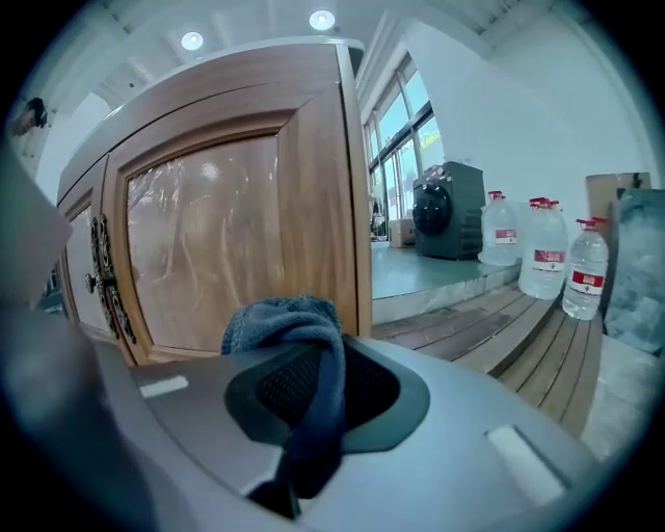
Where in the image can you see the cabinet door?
[218,239]

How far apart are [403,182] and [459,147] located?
195.9cm

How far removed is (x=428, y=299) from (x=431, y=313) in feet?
0.211

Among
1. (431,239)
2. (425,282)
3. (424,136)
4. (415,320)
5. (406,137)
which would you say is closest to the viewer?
(415,320)

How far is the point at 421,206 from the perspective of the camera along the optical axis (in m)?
1.474

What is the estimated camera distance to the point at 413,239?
8.095 ft

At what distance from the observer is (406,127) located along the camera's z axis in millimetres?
2700

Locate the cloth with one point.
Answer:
[312,324]

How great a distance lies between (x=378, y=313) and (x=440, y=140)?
3329 mm

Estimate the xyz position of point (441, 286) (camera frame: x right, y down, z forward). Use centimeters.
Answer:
(49.0, 11.1, 63.2)

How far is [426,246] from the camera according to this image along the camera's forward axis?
151.4 centimetres

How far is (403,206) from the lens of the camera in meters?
3.586

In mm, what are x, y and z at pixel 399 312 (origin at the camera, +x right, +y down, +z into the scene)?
(270, 207, 602)

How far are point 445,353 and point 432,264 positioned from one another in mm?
899

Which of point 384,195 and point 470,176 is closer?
point 470,176

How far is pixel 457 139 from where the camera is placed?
1.509m

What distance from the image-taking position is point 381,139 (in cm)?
405.5

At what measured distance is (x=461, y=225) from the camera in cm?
112.0
